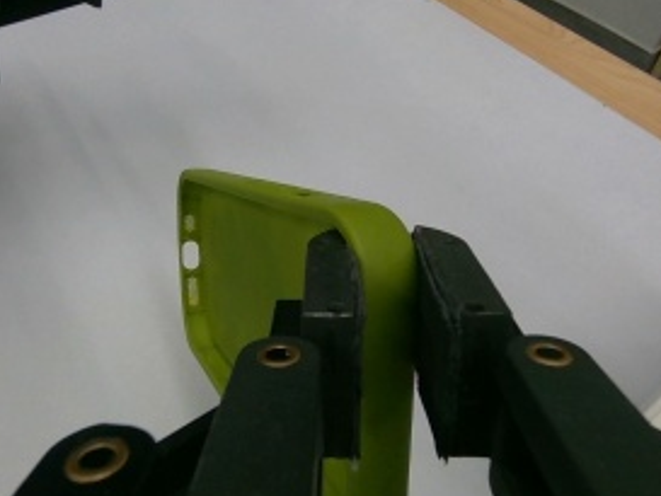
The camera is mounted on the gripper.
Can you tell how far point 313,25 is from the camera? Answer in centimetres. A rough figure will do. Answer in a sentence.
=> The distance between the lens and point 313,25 is 49 cm.
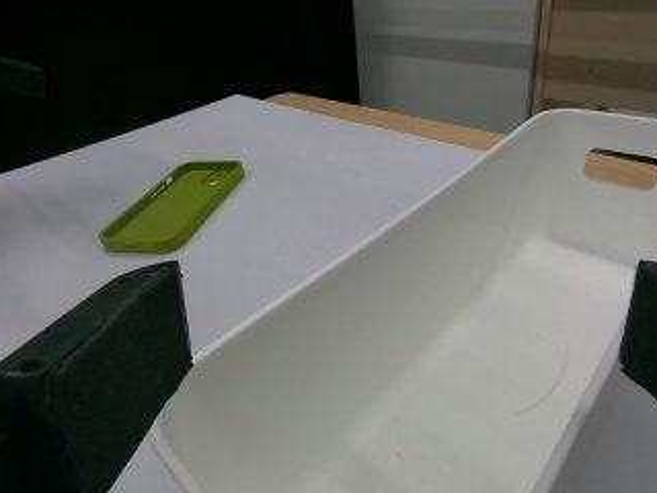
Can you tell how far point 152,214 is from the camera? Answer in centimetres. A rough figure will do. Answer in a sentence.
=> The distance between the lens and point 152,214 is 43 cm.
